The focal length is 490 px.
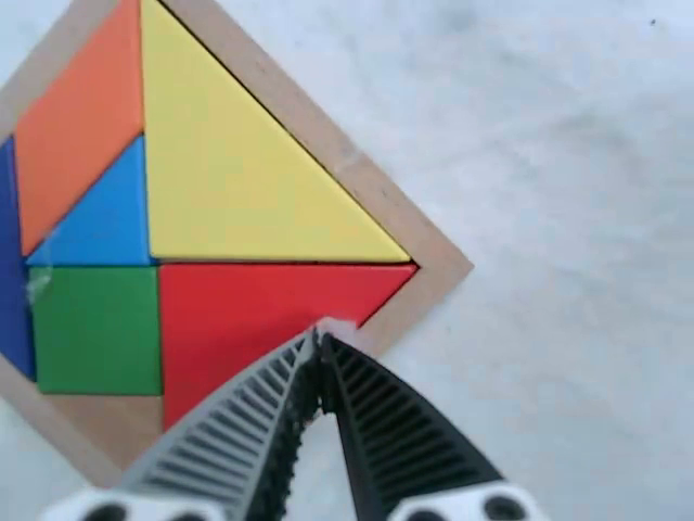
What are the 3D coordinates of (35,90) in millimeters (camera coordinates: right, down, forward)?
(-92, -51, 143)

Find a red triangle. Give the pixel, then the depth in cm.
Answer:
[251, 315], 14.4 cm

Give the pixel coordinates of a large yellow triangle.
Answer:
(240, 175)

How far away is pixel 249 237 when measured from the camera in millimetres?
141

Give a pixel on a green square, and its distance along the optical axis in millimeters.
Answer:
(95, 331), 149 millimeters

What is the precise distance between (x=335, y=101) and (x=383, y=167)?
0.073ft

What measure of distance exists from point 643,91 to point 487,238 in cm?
5.5

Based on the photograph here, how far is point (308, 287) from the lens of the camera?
0.464 feet

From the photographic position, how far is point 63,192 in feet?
0.477

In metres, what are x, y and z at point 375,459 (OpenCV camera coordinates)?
(0.005, 0.035, 0.088)

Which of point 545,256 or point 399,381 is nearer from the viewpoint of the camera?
point 399,381

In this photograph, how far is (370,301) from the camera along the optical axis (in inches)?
5.51

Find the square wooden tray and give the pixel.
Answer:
(444, 266)

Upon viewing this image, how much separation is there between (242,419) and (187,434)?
10 millimetres

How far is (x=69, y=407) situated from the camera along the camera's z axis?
0.502 ft

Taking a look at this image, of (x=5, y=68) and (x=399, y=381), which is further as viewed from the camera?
(x=5, y=68)

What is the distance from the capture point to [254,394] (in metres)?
0.102

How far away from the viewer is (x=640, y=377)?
136 millimetres

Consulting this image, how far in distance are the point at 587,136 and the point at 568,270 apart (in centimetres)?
3.6

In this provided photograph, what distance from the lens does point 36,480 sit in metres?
0.156

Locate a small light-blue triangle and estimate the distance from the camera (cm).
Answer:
(103, 223), 14.5 cm
